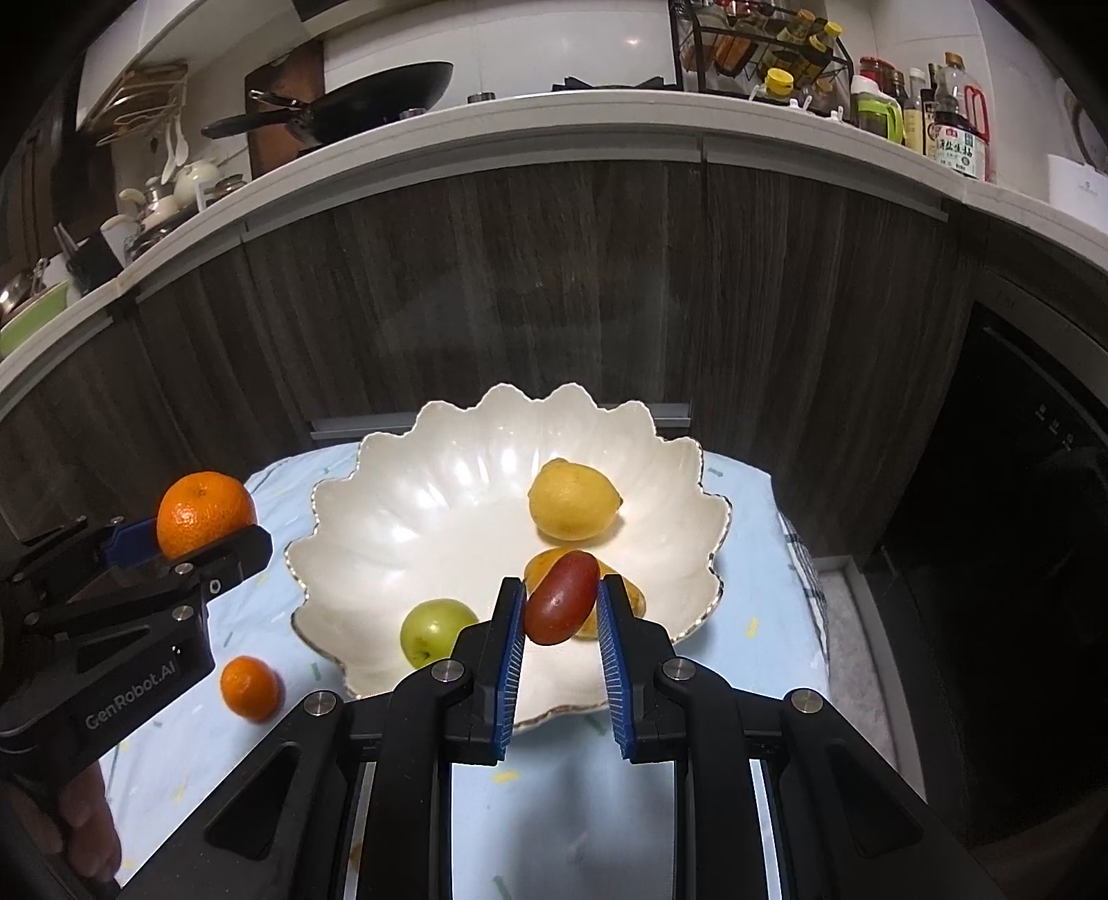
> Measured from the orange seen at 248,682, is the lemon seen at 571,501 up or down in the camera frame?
Up.
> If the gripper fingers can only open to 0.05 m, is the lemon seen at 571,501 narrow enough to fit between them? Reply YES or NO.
NO.
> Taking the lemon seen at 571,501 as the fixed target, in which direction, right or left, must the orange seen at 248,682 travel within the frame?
Right.
